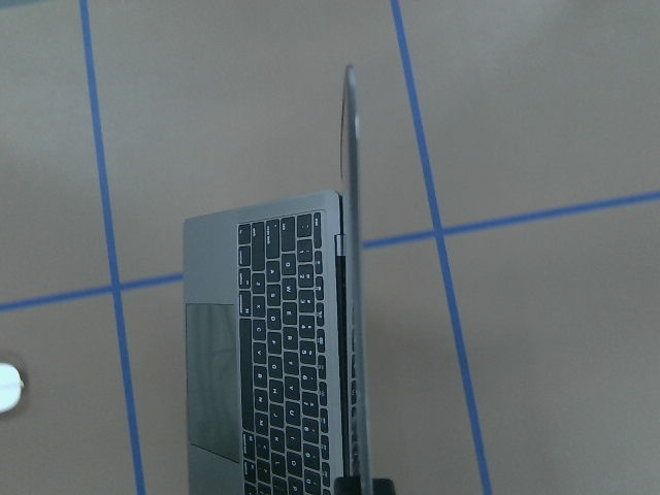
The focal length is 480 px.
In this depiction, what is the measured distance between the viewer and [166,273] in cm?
53.7

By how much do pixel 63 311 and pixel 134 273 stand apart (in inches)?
3.51

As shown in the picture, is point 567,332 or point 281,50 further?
point 281,50

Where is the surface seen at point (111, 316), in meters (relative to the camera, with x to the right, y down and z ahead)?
(-0.243, 0.074, 0.533)

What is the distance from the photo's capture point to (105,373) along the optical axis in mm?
528

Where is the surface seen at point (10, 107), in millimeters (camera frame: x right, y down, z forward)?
(-376, -167, 561)

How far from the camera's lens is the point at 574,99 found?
53.8 centimetres

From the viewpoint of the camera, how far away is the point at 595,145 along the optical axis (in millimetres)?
532

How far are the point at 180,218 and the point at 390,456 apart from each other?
1.144 feet

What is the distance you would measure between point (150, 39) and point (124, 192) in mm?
185

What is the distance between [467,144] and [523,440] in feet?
1.07

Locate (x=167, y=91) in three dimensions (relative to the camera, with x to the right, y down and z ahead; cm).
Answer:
(-19.0, -18.5, 55.9)

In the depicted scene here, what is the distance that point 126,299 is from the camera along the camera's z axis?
0.53m

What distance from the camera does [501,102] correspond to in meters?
0.54

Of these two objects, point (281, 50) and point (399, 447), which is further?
point (281, 50)

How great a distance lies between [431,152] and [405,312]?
0.18m

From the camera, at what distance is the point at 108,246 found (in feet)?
1.78

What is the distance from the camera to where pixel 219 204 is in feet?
1.78

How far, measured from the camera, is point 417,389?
518 millimetres

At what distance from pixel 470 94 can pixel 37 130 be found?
50.3 cm
